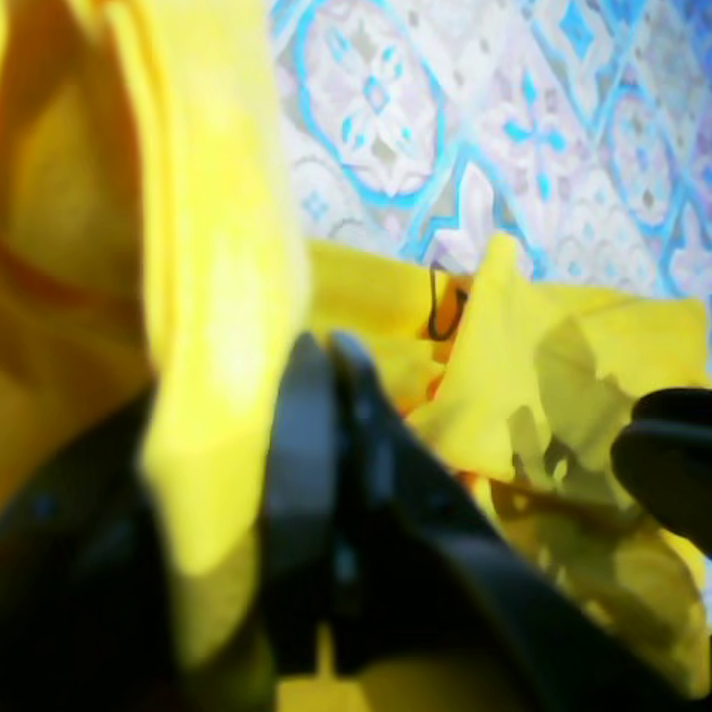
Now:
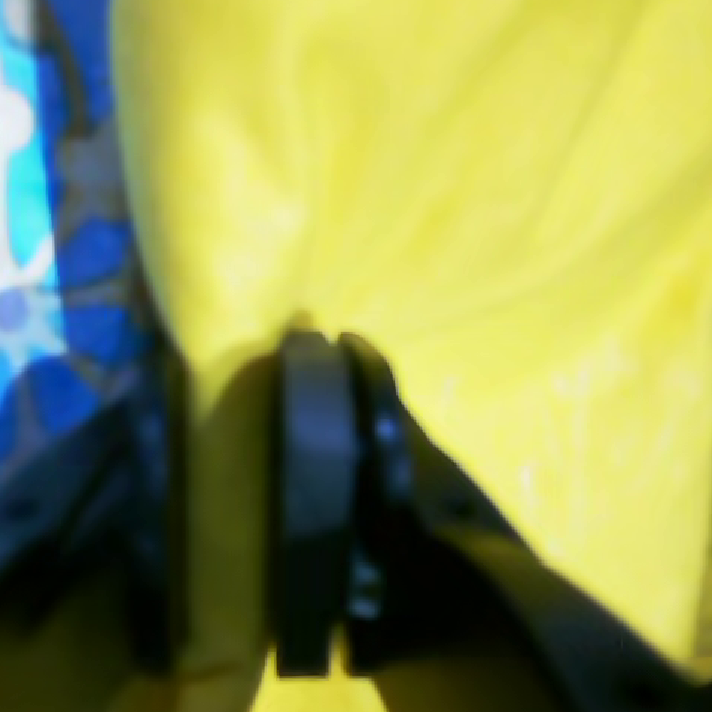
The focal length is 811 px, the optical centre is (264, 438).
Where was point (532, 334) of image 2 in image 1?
hidden
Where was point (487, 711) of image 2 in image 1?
on the gripper
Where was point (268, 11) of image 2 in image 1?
out of view
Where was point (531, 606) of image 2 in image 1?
on the gripper
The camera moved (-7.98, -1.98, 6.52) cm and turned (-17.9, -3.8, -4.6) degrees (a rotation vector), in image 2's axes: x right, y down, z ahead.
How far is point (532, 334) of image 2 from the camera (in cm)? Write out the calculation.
In image 1: hidden, so can't triangulate
Depth by eye ≈ 15.4 cm
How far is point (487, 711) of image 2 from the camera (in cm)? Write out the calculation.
In image 1: it moves with the camera, so can't triangulate
Depth by eye ≈ 7.5 cm
